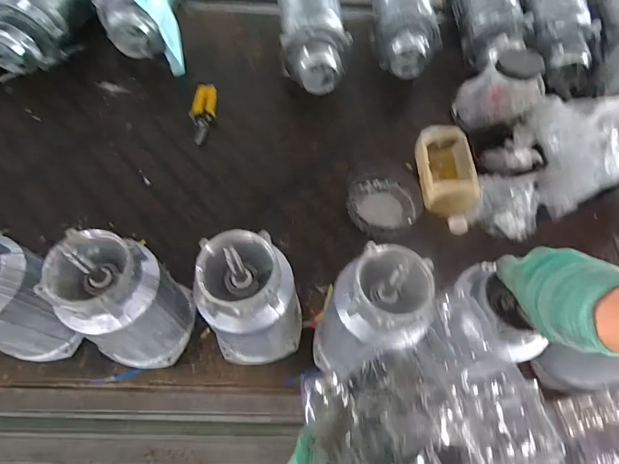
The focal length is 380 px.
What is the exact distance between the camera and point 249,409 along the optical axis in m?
0.56

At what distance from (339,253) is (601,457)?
18.62 inches

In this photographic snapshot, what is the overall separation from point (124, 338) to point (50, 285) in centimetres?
11.1

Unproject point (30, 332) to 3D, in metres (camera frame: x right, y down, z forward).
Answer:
(-0.374, 0.135, 0.518)

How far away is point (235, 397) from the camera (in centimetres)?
56.5

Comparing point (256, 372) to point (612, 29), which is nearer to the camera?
point (256, 372)

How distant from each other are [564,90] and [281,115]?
2.266 feet

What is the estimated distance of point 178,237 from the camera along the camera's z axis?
67.7cm

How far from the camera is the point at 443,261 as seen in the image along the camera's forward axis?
68.7 centimetres

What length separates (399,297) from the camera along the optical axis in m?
0.45

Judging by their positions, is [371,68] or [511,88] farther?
[371,68]

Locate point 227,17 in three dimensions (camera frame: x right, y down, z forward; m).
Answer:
(-0.205, -0.534, 0.960)

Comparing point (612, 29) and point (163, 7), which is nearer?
point (163, 7)

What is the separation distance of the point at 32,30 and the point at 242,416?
82.9cm

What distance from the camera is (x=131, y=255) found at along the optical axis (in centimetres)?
43.9

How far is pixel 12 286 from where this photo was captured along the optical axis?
1.482 feet

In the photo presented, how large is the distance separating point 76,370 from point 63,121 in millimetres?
514

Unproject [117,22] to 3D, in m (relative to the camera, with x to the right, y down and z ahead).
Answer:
(-0.404, -0.441, 0.818)

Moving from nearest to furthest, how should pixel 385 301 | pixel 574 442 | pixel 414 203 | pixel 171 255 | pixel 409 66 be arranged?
pixel 385 301 < pixel 574 442 < pixel 171 255 < pixel 414 203 < pixel 409 66

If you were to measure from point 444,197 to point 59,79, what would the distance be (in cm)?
85.3

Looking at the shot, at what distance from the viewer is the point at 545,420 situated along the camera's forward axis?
53.3cm

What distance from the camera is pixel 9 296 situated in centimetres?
44.5

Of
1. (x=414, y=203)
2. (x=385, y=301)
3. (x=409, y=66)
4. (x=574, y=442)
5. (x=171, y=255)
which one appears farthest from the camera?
(x=409, y=66)
